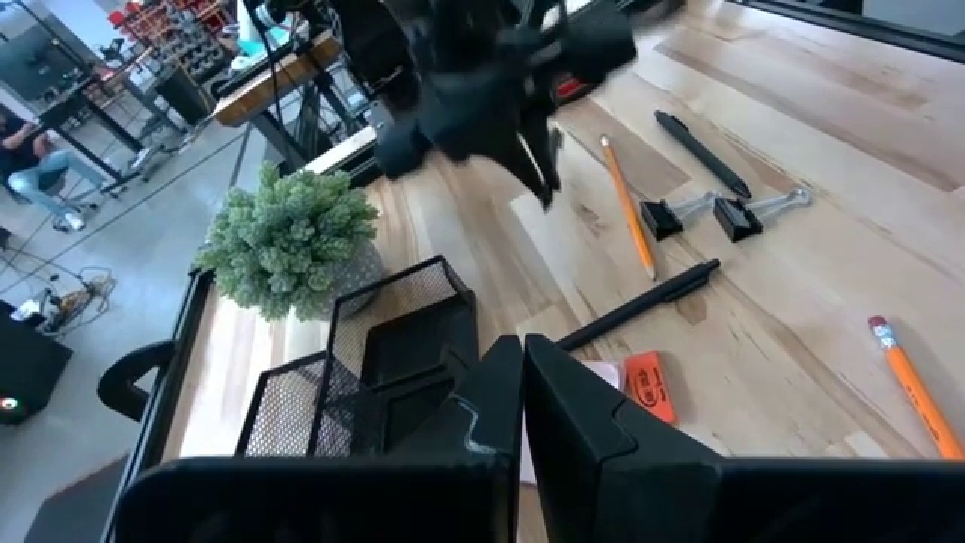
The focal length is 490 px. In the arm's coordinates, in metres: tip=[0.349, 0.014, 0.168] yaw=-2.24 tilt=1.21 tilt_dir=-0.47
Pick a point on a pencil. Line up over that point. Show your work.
Pencil: pixel (626, 204)
Spot straight below the gripper: below the picture
Gap right in the picture ≈ 0.026 m
Gap up in the picture ≈ 0.258 m
Picture right, in the arm's axes = (cos(yaw), sin(yaw)) = (cos(-2.24), sin(-2.24)) = (-0.620, -0.784)
Picture up, in the arm's axes = (-sin(yaw), cos(yaw)) = (0.784, -0.620)
Move = gap right · picture right + gap up · picture up = 0.026 · (-0.620, -0.784) + 0.258 · (0.784, -0.620) = (0.186, -0.180) m
Target = tip + move = (0.349, 0.014) + (0.186, -0.180) = (0.535, -0.166) m
Length of the move = √(0.186² + (-0.180)²) = 0.259 m
Lined up to begin with (within 0.02 m)? 0.259 ≥ 0.02, so no
